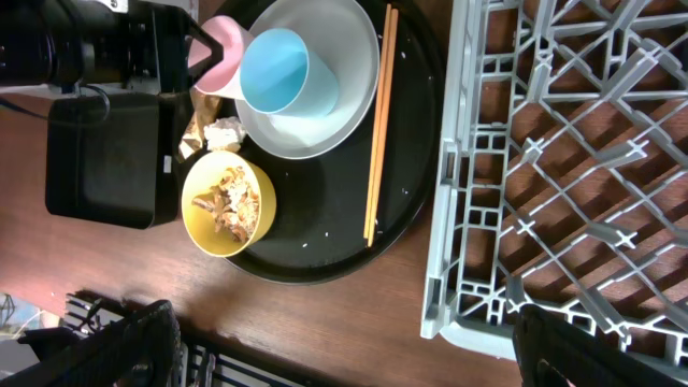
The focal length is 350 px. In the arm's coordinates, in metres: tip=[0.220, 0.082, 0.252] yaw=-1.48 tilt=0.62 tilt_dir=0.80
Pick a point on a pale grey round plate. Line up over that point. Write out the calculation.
Pale grey round plate: at (330, 23)
Where the gripper would land: (439, 249)
Gap right in the image ≈ -0.134 m
Gap up in the image ≈ 0.232 m
Image right, in the arm's axes = (cos(yaw), sin(yaw)) = (cos(-1.48), sin(-1.48)) = (0.091, -0.996)
Image up, in the arm's axes = (-sin(yaw), cos(yaw)) = (0.996, 0.091)
Move = gap right × image right + gap up × image up = -0.134 × (0.091, -0.996) + 0.232 × (0.996, 0.091) = (0.219, 0.155) m
Target = tip + move = (0.220, 0.082) + (0.219, 0.155) = (0.439, 0.237) m
Distance to move = √(0.219² + 0.155²) = 0.268 m
Lined up before the move (within 0.02 m)? 0.268 ≥ 0.02, so no
